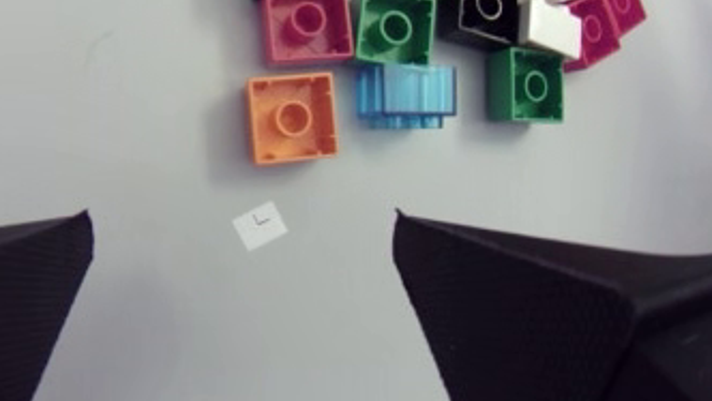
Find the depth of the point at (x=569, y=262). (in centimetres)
6.5

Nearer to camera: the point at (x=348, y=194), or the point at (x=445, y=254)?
point at (x=445, y=254)

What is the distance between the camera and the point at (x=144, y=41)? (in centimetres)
17.4

